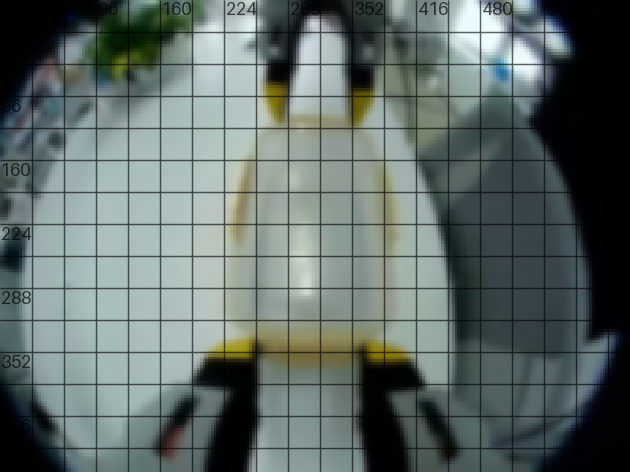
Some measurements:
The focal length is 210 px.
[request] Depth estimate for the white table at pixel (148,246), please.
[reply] 19.7 centimetres.
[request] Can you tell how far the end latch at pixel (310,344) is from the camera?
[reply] 10.8 centimetres.
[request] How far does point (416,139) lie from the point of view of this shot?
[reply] 140.4 centimetres.
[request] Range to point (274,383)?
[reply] 16.3 centimetres.
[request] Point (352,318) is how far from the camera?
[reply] 16.0 centimetres.
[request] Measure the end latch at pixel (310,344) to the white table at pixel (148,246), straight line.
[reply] 22.5 centimetres.
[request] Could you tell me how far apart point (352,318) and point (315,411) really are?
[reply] 10.9 centimetres.
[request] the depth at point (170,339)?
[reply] 16.7 centimetres.
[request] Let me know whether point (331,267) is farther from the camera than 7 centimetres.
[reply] Yes.
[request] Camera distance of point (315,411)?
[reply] 15.6 centimetres.
